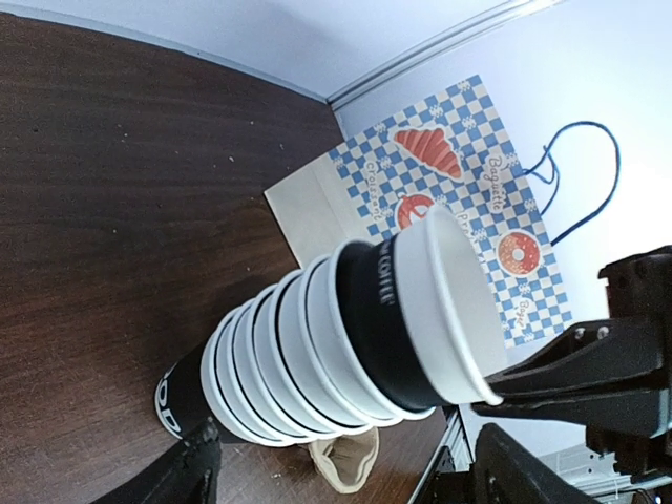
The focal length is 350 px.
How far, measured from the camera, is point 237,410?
0.525 ft

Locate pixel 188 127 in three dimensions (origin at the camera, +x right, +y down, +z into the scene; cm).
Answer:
(-17.5, -15.0, 34.9)

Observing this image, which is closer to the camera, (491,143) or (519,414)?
(519,414)

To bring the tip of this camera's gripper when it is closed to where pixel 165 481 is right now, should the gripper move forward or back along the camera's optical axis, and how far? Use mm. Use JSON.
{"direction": "back", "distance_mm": 33}

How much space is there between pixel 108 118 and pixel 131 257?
140mm

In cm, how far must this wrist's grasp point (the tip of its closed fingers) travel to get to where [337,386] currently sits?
3.6

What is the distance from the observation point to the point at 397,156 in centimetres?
34.2

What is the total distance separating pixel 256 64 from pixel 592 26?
63.6 centimetres

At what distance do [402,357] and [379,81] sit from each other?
0.686 metres

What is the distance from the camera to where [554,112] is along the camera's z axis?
0.535m

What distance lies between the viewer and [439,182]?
1.095ft

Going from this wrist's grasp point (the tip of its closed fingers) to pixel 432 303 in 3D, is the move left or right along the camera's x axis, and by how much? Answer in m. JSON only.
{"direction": "right", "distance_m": 0.026}

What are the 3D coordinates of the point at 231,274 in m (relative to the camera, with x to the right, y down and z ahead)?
(-0.114, 0.012, 0.343)

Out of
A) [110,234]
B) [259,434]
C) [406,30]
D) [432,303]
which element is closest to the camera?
[432,303]

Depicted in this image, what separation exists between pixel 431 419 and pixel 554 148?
552mm

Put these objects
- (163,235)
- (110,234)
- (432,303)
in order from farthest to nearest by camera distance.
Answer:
(163,235)
(110,234)
(432,303)

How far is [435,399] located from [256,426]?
0.093 metres

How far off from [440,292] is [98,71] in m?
0.373

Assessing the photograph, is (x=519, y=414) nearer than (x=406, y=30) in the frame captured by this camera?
Yes

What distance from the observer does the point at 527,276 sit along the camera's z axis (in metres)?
0.328

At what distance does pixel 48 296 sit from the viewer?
187 millimetres

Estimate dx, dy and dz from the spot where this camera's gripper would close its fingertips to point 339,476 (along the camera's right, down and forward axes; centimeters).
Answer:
(-0.7, 17.4, 23.5)

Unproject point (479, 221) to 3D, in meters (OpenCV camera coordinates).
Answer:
(0.133, -0.041, 0.333)

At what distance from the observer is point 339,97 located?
0.704 m

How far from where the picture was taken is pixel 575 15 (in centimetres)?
47.1

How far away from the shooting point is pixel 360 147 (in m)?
0.354
